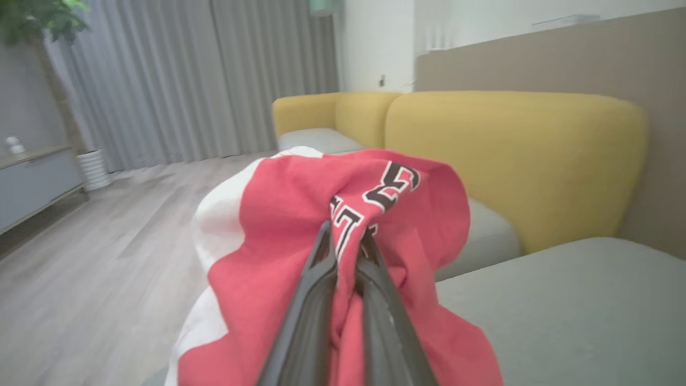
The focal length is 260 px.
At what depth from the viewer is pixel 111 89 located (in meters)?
2.926

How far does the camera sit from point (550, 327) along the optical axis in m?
0.385

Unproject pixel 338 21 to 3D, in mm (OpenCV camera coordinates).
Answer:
(-45, -2213, 3118)

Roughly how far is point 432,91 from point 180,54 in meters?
3.135

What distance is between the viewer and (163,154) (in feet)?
10.957

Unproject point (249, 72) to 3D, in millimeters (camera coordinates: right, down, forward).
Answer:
(-1175, -1674, 3271)

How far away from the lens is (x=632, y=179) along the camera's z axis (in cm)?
69.4

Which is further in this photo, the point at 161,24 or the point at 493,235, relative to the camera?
the point at 161,24

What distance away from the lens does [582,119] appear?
62.5 centimetres

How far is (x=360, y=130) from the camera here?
202.3 cm

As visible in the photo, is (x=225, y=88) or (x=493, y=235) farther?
(x=225, y=88)

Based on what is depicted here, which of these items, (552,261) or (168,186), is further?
(168,186)

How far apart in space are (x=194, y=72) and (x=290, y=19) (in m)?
1.343

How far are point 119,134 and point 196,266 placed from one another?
2.979 m

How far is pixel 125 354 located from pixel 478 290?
110.5 centimetres

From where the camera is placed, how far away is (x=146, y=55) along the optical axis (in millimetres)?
2906

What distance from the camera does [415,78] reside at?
1.794 m
